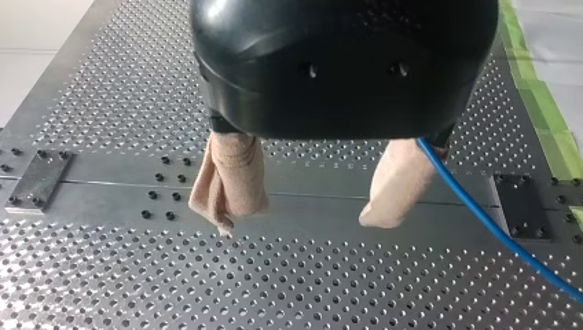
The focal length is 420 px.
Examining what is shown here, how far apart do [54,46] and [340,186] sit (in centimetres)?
60.8

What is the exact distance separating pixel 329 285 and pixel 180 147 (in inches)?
11.39

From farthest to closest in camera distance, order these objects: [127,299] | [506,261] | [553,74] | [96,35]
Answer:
[96,35]
[553,74]
[506,261]
[127,299]

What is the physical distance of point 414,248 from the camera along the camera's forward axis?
1.631 ft

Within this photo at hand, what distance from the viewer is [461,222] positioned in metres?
0.521

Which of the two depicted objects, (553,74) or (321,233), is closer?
(321,233)

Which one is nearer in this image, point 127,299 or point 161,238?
point 127,299

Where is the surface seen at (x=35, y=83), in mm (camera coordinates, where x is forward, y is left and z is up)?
(711, 443, 161)

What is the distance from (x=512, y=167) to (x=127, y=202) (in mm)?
517

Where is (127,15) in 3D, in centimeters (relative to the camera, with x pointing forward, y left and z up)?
(81.3, 32.8, 31.4)

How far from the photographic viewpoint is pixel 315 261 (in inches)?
19.07

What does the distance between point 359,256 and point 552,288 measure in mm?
215

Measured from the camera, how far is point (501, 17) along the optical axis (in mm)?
804

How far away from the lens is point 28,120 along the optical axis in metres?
0.628

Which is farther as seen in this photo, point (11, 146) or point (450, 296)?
point (11, 146)

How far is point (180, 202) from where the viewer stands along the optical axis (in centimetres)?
53.5

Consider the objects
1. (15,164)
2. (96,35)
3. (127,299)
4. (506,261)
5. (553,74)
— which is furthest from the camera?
(96,35)

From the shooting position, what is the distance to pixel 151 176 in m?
0.562

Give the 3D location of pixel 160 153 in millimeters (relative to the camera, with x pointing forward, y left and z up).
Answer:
(589, 192, 35)

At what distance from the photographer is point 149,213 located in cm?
52.2

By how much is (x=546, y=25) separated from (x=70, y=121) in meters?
0.866

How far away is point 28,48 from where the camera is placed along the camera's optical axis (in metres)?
0.775
